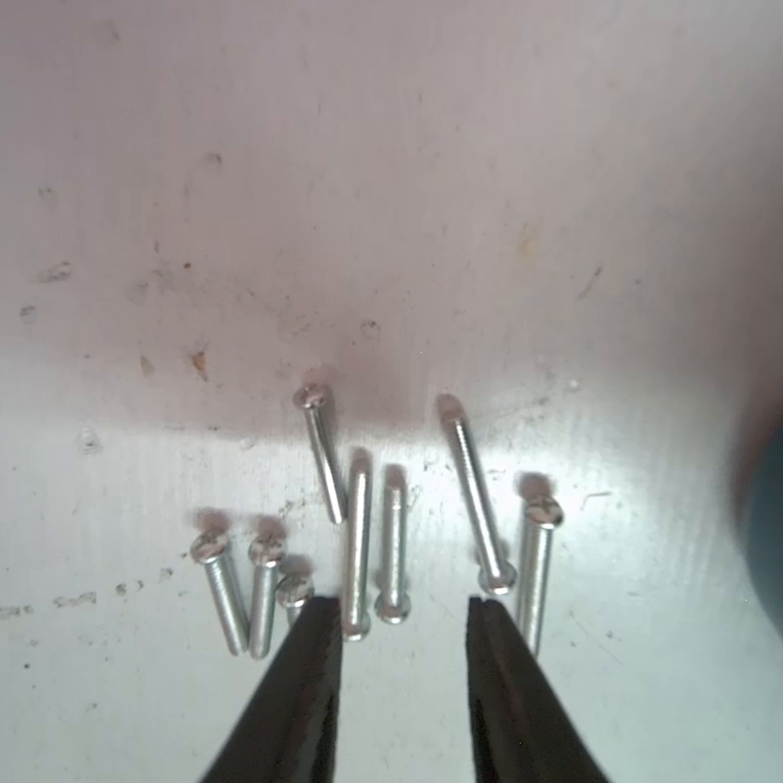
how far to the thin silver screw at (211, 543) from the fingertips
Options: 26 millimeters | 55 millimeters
55 millimeters
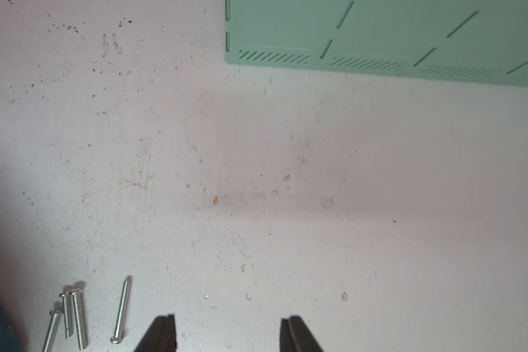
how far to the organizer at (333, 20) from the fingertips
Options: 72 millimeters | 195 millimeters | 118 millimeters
195 millimeters
